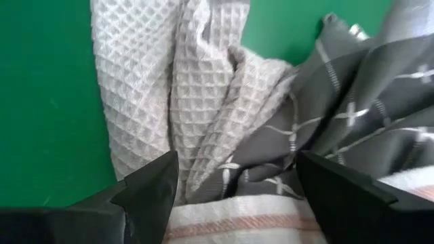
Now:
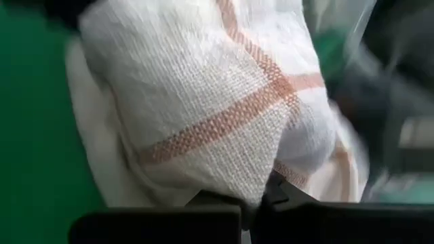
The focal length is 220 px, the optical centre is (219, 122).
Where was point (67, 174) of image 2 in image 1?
[86, 156]
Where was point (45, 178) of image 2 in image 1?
[53, 157]
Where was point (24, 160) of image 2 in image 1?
[20, 119]
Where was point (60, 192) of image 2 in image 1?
[73, 184]
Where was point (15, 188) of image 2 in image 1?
[7, 165]
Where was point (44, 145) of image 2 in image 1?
[52, 99]
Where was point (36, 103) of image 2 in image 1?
[42, 15]
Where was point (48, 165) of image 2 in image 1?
[57, 136]
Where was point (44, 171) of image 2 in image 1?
[51, 144]
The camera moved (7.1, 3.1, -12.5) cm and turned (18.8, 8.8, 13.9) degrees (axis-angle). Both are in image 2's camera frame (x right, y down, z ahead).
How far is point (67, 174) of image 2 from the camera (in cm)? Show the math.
In image 1: (86, 156)
Lens distortion: small
Without the rotation = (86, 156) rotated by (-18.8, -8.8, -13.9) degrees = (35, 294)
Parallax in y = 294 - 174 = 120 px
Pixels from centre = 294 - 122 = 172 px
Depth = (focal length * move down - pixels from centre * move ahead) / parallax = (220 * 3.1 - 172 * (-12.5)) / 120 = (682 - (-2150)) / 120 = 2832 / 120 = 23.6 cm
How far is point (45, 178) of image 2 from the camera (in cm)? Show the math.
In image 1: (53, 157)
Lens distortion: small
Without the rotation = (53, 157) rotated by (-18.8, -8.8, -13.9) degrees = (-15, 311)
Parallax in y = 311 - 178 = 133 px
Pixels from centre = 311 - 122 = 189 px
Depth = (focal length * move down - pixels from centre * move ahead) / parallax = (220 * 3.1 - 189 * (-12.5)) / 133 = (682 - (-2362.5)) / 133 = 3044.5 / 133 = 22.9 cm
